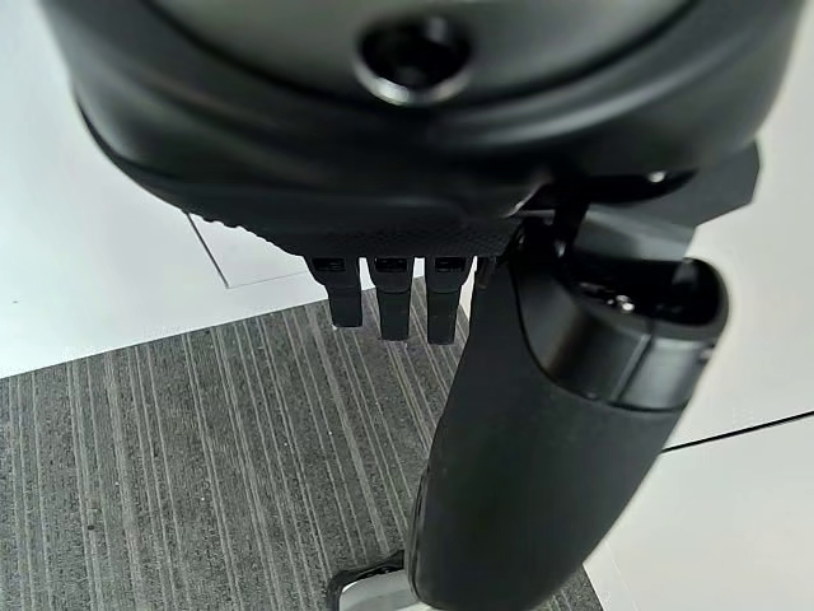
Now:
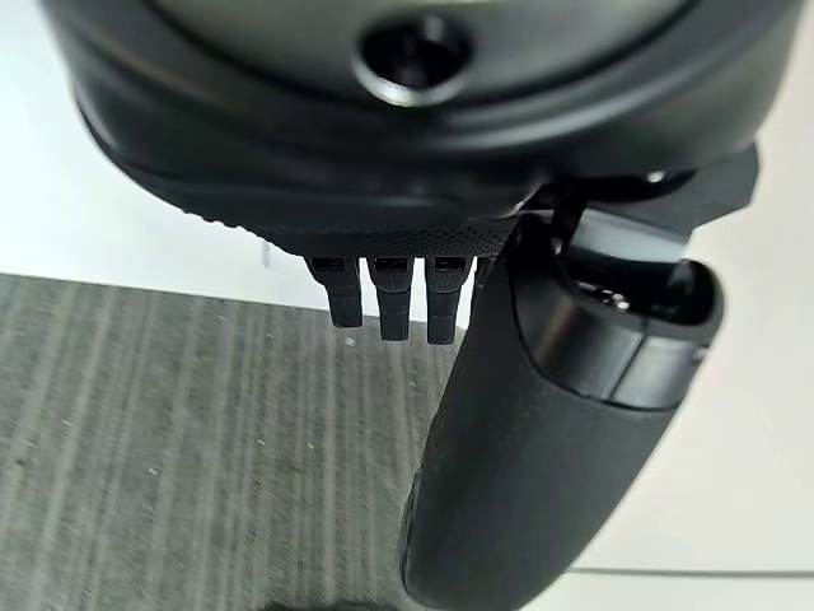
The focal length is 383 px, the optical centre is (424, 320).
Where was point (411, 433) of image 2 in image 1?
[419, 389]
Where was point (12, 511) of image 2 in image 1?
[100, 567]
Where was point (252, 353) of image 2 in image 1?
[250, 369]
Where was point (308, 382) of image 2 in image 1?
[309, 378]
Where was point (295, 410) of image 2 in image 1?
[306, 407]
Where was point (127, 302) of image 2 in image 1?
[124, 362]
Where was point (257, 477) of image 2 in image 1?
[292, 475]
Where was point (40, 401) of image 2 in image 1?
[87, 473]
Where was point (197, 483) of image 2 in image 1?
[243, 495]
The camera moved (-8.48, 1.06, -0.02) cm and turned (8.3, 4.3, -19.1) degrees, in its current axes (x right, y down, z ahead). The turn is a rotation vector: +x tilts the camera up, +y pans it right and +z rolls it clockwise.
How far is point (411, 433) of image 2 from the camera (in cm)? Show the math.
Same point in image 1: (419, 389)
Lens distortion: small
With the camera's turn undone = (419, 389) rotated by (-8.3, -4.3, 19.1) degrees = (357, 437)
Parallax in x = 357 − 411 = -54 px
Pixels from centre = 357 − 424 = -67 px
Depth = (focal length × move right − pixels from centre × move ahead) / parallax = (383 × (-8.48) − (-67) × (-0.02)) / (-54) = (-3247.84 − 1.34) / (-54) = -3249.18 / (-54) = 60.2 cm
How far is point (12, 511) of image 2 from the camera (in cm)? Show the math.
Same point in image 1: (100, 567)
Lens distortion: too large to triangulate
Estimated depth ≈ 40.0 cm
